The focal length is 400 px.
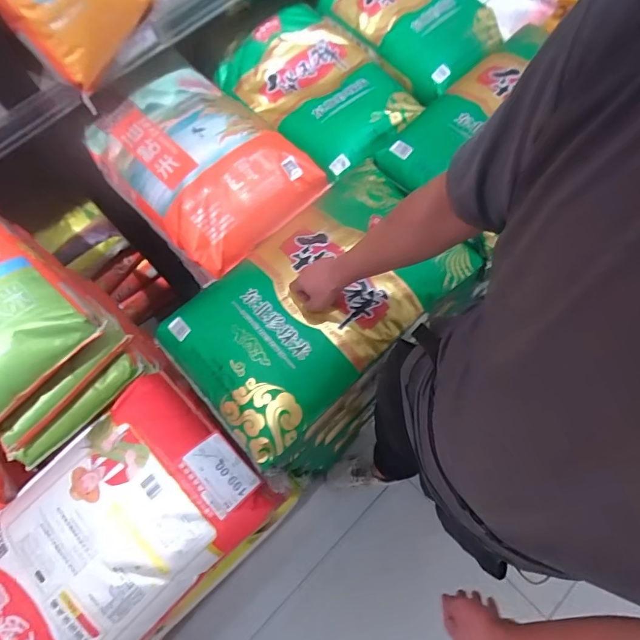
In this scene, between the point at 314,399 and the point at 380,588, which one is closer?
the point at 314,399

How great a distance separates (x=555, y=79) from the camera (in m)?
0.25

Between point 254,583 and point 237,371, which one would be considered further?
point 254,583

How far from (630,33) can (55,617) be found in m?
0.97

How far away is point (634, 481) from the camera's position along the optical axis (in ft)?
0.77

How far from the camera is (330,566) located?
4.425 ft

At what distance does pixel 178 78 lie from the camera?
3.133 ft

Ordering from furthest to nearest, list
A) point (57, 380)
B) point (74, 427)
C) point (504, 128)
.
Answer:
point (74, 427)
point (57, 380)
point (504, 128)

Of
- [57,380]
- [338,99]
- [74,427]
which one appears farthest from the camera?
[338,99]

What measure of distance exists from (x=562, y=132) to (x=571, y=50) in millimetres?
43

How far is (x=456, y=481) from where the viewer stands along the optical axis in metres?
0.46

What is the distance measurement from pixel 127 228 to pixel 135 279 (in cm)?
20.8

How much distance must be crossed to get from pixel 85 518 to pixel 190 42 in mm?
1036

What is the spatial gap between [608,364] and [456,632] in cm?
54.1

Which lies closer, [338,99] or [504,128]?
[504,128]

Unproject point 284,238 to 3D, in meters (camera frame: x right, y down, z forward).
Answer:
(-0.076, -0.176, 0.864)

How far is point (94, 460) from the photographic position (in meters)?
0.73

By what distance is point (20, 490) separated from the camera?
74.1 centimetres

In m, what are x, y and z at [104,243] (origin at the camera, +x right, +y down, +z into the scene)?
(-0.614, -0.219, 1.145)

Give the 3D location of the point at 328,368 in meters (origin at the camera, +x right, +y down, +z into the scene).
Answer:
(0.017, 0.095, 0.776)

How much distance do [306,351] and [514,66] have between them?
82.7 cm

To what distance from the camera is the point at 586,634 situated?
408 millimetres

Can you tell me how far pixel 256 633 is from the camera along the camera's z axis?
1.28m
